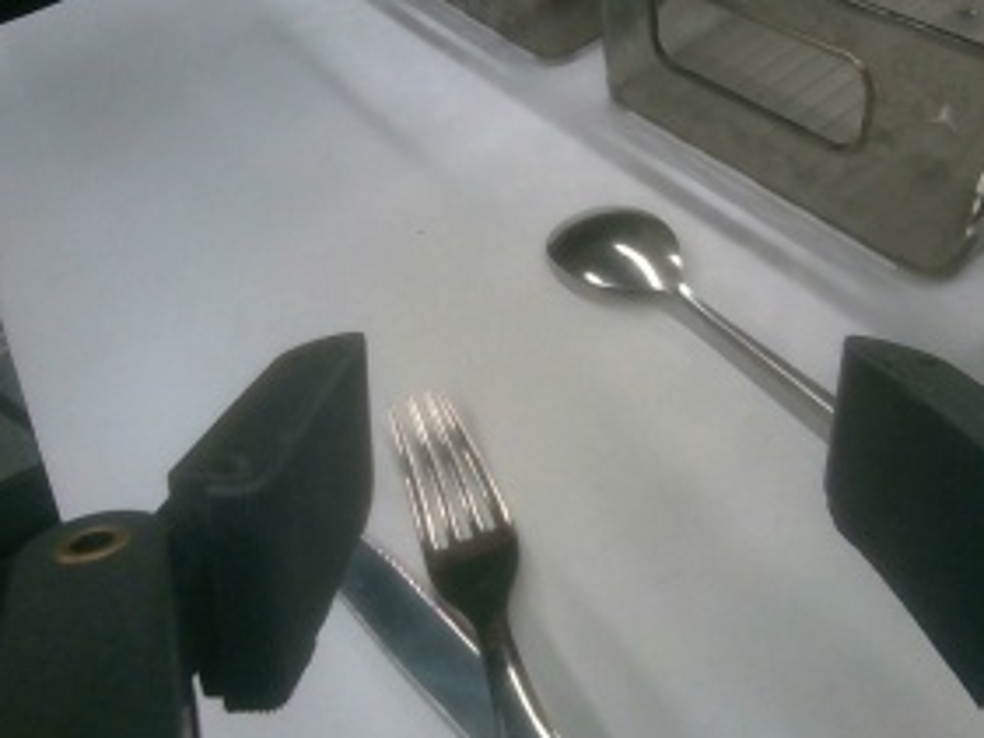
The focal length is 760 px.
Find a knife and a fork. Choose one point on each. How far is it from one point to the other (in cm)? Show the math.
Knife: pixel (421, 638), depth ≈ 18.0 cm
Fork: pixel (463, 519), depth ≈ 19.9 cm
Gap in the image plane ≈ 2.5 cm
Depth gap = 19.9 − 18.0 = 1.9 cm
Total distance = √(gap in the image plane² + depth gap²) = √(2.5² + 1.9²) = 3.1 cm
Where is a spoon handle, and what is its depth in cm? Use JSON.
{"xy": [796, 382], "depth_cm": 21.1}
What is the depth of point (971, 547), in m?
0.075
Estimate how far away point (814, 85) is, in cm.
28.8
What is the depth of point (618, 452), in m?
0.207
